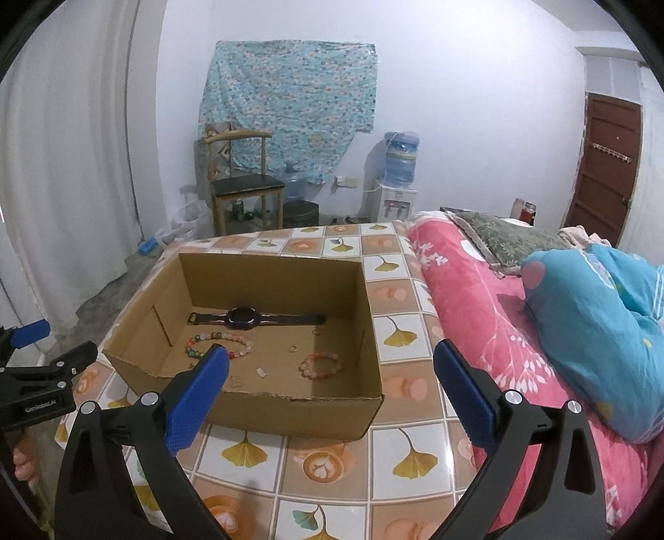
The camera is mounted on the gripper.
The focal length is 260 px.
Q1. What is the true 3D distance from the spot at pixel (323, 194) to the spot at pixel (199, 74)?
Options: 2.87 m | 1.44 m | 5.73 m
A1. 1.44 m

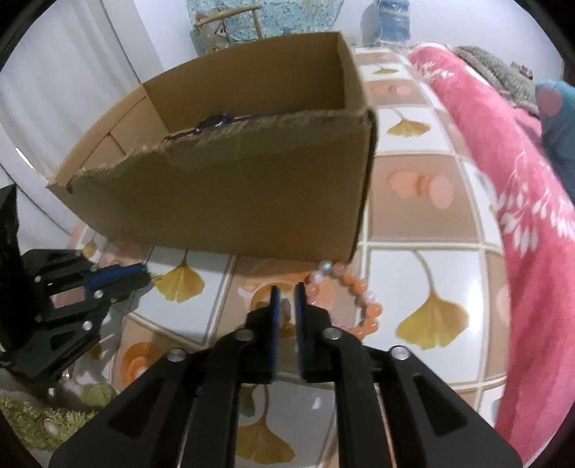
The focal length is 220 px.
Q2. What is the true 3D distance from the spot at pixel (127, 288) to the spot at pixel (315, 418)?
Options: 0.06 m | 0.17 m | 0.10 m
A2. 0.17 m

